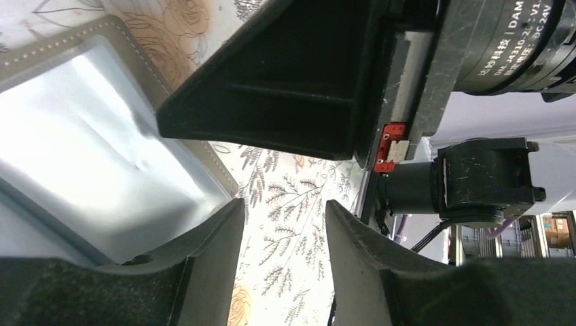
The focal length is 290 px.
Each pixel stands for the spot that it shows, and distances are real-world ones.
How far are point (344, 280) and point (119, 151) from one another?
4.14 inches

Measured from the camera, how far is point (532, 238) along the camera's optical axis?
3166 mm

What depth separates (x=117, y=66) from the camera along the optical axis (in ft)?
0.414

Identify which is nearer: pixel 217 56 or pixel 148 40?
pixel 217 56

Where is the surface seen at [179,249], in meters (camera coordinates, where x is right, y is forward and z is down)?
(-0.031, 0.081, 0.023)

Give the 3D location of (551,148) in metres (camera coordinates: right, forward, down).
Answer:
(0.244, 0.270, -0.017)

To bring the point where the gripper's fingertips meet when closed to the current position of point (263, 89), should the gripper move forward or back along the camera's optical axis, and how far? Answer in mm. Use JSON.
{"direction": "back", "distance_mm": 41}

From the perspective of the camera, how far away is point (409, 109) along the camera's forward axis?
9.8 cm

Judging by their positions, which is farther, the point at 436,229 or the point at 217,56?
the point at 436,229

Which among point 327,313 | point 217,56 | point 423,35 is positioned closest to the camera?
point 423,35

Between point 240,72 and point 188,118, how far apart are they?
1.16 inches

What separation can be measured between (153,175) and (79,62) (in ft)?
0.178

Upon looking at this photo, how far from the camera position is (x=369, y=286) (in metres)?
0.070

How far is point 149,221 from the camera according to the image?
13.2cm

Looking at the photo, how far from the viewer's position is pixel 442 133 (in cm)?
64.5

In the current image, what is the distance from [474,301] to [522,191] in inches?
11.44

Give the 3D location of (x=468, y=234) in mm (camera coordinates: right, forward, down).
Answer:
(2156, 3491, 826)

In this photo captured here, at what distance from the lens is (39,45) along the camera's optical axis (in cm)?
10.5

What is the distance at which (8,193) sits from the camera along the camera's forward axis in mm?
95

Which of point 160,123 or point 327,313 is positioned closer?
point 160,123

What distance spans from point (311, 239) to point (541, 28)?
192 mm

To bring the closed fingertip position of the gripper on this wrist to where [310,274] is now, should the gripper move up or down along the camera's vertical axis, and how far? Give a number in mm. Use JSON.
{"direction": "down", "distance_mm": 69}

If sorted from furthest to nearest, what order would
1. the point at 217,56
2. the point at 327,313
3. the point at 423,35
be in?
1. the point at 327,313
2. the point at 217,56
3. the point at 423,35

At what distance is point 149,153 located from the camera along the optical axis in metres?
0.135

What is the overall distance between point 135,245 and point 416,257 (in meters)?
0.113

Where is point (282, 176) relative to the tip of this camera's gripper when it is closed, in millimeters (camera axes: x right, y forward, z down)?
(-3, 68, -11)

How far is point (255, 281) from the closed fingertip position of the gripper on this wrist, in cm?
6.7
